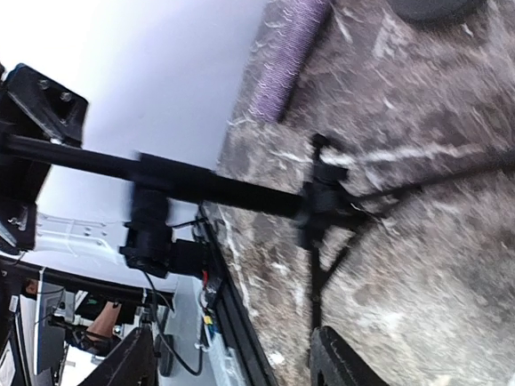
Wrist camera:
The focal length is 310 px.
The arm's lateral step to align the jaws with the black pole at (192,183) is 0.019 m to the left.
To center the purple microphone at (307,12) on the tool axis, the gripper moves 0.085 m to the right and 0.139 m up.
Seen from the hand camera, aiming at the black pole at (192,183) calls for a shift up.
In the gripper's forward direction, the gap from the tips to the purple microphone measures 0.294 m.
Counting only the direction the gripper points, the black pole at (192,183) is ahead of the jaw tips by 0.069 m.
